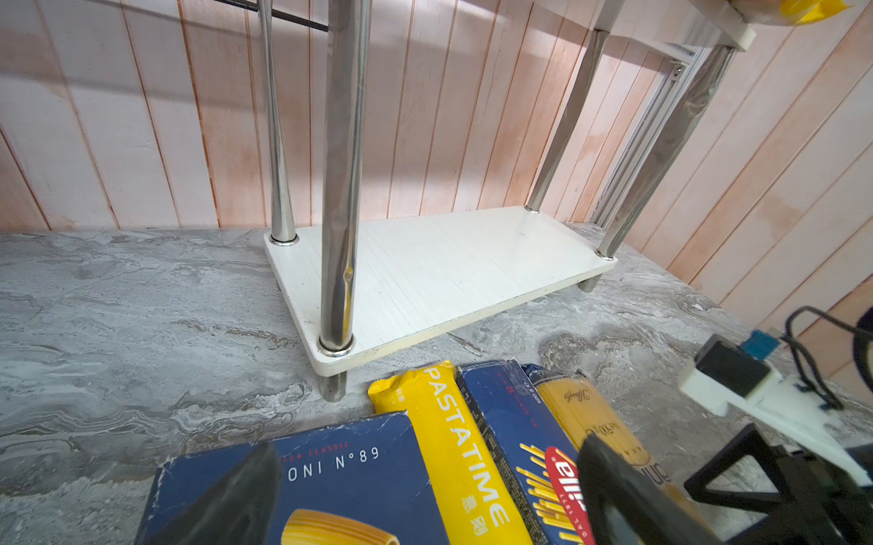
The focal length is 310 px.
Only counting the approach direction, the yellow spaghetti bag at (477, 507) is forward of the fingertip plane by 0.06 metres.
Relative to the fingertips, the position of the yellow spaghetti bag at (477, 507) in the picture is lower.
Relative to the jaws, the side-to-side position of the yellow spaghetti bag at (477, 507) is 0.04 metres to the right.
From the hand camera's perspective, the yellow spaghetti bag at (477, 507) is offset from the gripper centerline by 0.14 metres down.
